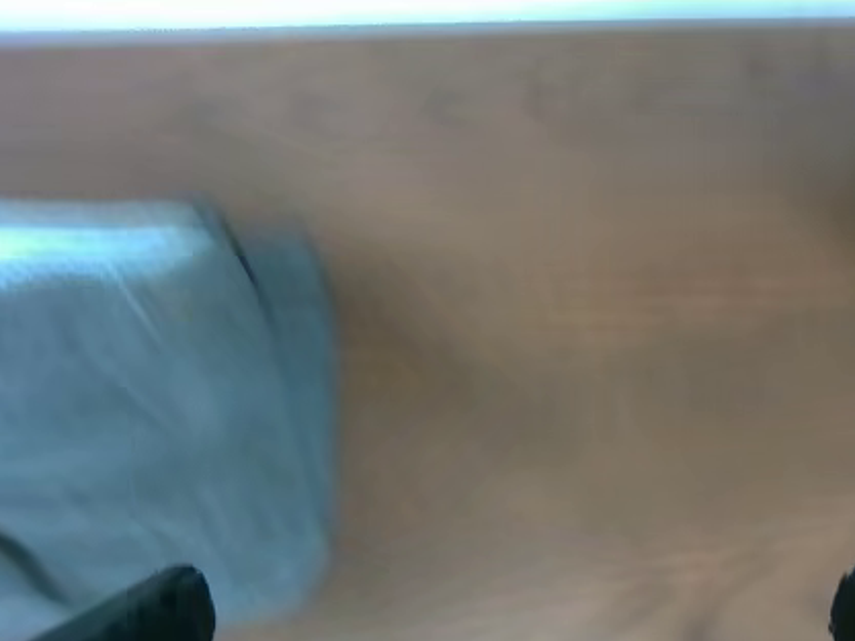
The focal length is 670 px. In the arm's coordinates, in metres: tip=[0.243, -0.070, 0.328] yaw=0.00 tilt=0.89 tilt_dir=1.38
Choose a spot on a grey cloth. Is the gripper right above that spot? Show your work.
Grey cloth: at (99, 410)
Going straight down, the gripper lands at: (393, 636)
Offset right in the image ≈ -0.181 m
Offset up in the image ≈ 0.119 m
Image right, in the arm's axes = (cos(yaw), sin(yaw)) = (cos(0.00), sin(0.00)) = (1.000, 0.000)
Image up, in the arm's axes = (-sin(yaw), cos(yaw)) = (0.000, 1.000)
Move = offset right × image right + offset up × image up = -0.181 × (1.000, 0.000) + 0.119 × (0.000, 1.000) = (-0.181, 0.119) m
Target = tip + move = (0.243, -0.070) + (-0.181, 0.119) = (0.062, 0.049) m
Distance to move = √((-0.181)² + 0.119²) = 0.217 m
Lined up (within 0.02 m)? 0.217 ≥ 0.02, so no
